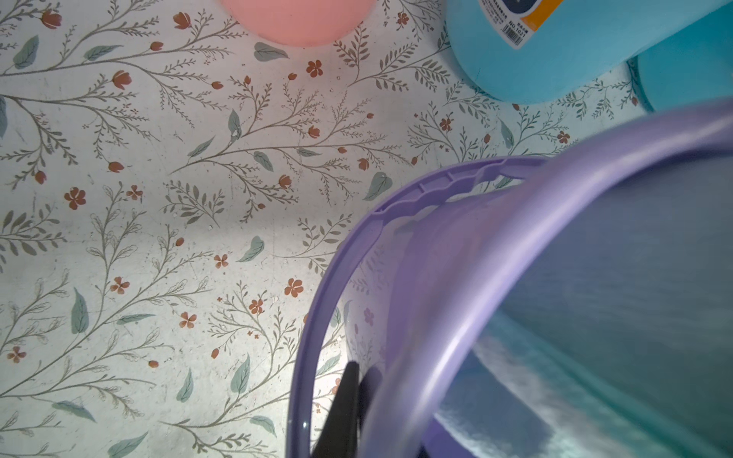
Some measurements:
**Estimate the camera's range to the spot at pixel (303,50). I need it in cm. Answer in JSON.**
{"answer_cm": 25.3}

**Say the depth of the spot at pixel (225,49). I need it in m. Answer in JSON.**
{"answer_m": 0.244}

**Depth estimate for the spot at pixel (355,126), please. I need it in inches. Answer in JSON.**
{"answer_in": 10.0}

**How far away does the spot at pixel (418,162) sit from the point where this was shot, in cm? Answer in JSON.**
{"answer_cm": 26.1}

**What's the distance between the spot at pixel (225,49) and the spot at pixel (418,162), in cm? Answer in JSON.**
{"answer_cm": 21.1}

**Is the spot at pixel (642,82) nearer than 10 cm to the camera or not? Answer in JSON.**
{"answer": false}

